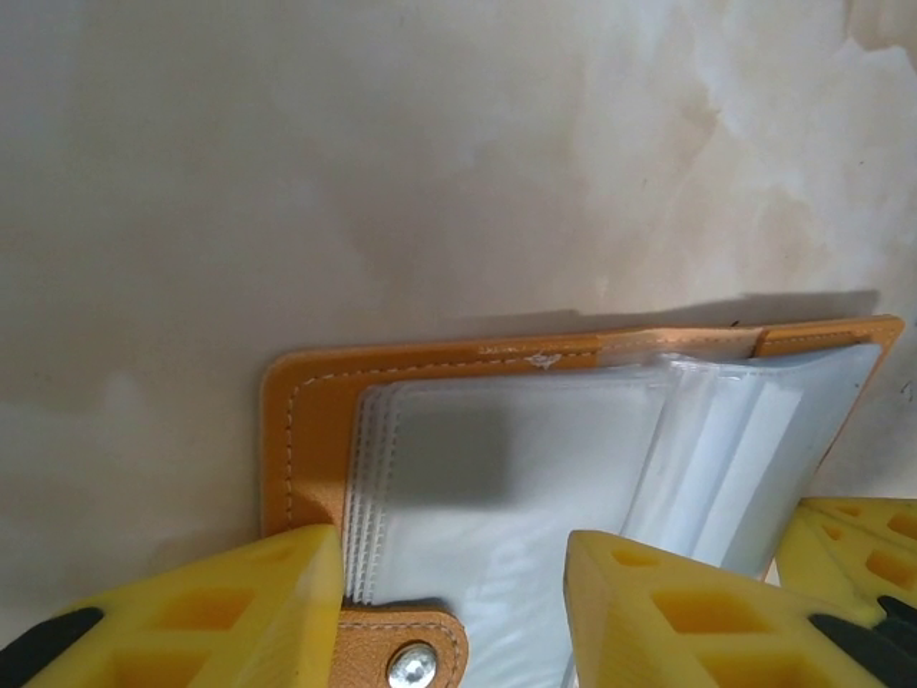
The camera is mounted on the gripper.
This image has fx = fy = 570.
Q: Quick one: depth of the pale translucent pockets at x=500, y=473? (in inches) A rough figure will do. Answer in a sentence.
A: The depth of the pale translucent pockets at x=500, y=473 is 4 in.
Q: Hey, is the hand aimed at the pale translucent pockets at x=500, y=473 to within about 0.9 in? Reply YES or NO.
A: YES
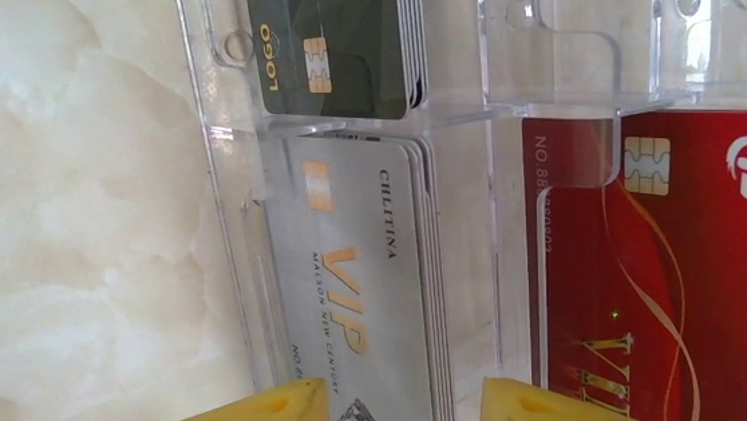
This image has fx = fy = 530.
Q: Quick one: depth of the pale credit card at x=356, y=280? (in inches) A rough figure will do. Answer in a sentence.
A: The depth of the pale credit card at x=356, y=280 is 4 in.
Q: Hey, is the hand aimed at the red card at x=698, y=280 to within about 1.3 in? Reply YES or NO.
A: NO
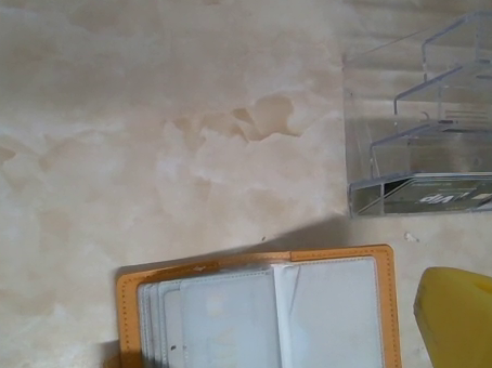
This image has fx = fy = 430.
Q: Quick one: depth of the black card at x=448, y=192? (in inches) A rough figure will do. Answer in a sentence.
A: The depth of the black card at x=448, y=192 is 10 in.
